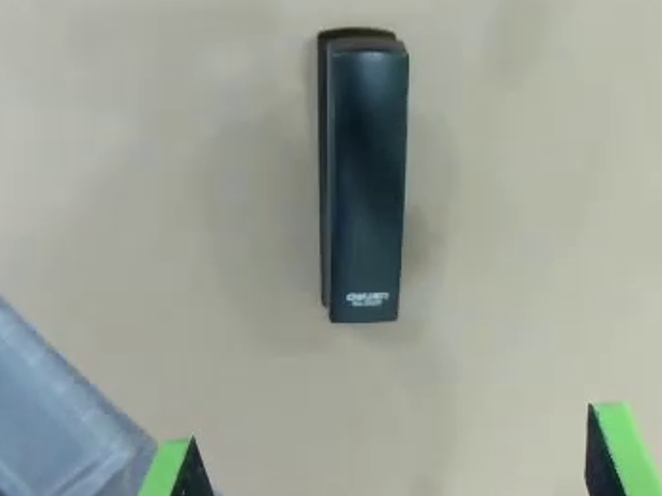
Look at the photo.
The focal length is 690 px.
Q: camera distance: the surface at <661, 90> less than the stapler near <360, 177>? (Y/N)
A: N
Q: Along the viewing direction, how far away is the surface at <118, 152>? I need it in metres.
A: approx. 0.287 metres
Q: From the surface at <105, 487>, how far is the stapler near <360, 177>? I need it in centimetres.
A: approx. 129.0 centimetres
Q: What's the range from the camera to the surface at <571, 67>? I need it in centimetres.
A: approx. 29.1 centimetres
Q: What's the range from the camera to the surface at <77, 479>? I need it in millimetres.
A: approx. 1313 millimetres
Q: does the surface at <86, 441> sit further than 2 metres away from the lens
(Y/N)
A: N
